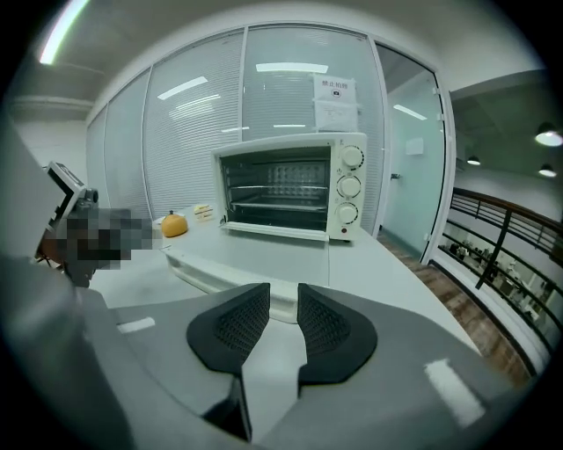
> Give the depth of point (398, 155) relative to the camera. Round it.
139 centimeters
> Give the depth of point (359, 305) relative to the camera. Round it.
7 centimeters
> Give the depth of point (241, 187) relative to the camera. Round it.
46 centimeters
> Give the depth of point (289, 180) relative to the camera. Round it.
54 centimeters
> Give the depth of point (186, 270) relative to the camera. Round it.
21 centimeters
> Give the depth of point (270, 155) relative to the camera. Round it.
37 centimeters
